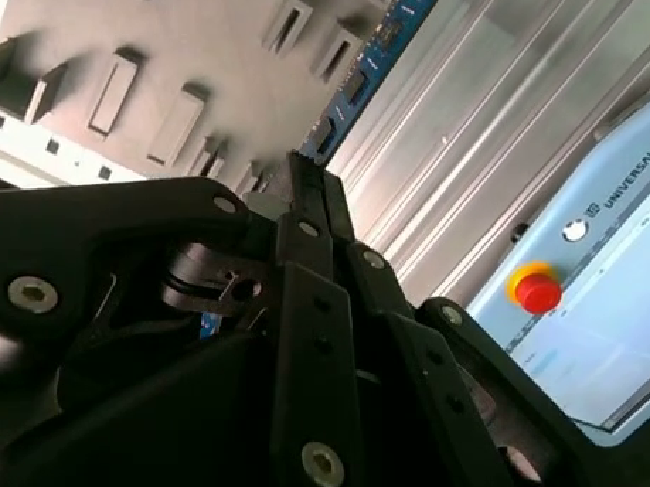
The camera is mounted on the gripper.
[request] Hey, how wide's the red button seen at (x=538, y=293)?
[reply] Just about 3.2 cm.
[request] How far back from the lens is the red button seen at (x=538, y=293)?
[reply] Somewhere near 38.8 cm.
